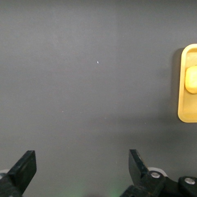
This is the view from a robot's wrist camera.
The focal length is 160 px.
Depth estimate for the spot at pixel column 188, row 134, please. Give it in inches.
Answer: 24.0 in
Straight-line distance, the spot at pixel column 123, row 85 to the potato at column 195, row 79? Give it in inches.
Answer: 9.1 in
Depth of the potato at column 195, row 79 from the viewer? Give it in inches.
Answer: 20.6 in
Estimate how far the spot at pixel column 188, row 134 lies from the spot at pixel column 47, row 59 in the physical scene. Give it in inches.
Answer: 23.4 in
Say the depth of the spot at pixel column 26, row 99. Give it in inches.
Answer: 23.1 in
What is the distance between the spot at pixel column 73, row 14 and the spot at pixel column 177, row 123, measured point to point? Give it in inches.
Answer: 21.1 in
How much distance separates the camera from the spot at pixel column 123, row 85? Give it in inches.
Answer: 22.7 in
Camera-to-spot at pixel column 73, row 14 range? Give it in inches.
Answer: 20.9 in
